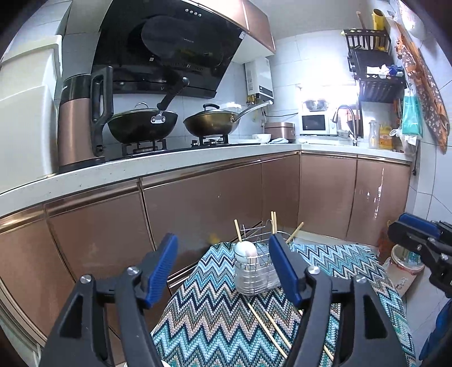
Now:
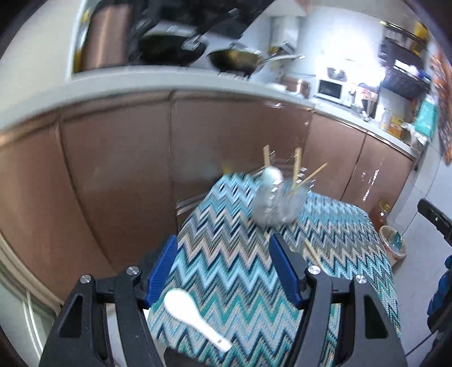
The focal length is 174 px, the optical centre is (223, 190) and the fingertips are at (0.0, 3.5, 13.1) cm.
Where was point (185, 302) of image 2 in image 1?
out of view
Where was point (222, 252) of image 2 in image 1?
[204, 326]
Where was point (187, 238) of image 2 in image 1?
[171, 315]
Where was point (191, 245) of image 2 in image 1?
[174, 321]
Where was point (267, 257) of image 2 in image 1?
[250, 326]
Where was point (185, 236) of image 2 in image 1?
[169, 313]
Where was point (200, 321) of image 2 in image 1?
out of view
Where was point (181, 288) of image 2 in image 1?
[164, 357]
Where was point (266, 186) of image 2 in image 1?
[242, 261]
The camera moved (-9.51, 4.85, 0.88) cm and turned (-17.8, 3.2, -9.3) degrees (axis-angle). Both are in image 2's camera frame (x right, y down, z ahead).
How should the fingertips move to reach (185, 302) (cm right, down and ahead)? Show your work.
In image 1: out of view, so can't triangulate
Estimated depth ≈ 23.2 cm
Right of the camera ≈ -6.2 cm
Down from the camera ≈ 18.1 cm
Offset = (right, down, depth) − fingertips = (-6.2, 18.1, 23.2) − (0.0, 3.5, 13.1) = (-6.2, 14.6, 10.1) cm
Between the fingers? no
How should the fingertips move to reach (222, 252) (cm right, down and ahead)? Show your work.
In image 1: (204, 326)
Lens distortion: too large to triangulate
Estimated depth ≈ 34.4 cm
Right of the camera ≈ -0.2 cm
Down from the camera ≈ 13.0 cm
Offset = (right, down, depth) − fingertips = (-0.2, 13.0, 34.4) − (0.0, 3.5, 13.1) = (-0.2, 9.5, 21.3) cm
Between the fingers? no
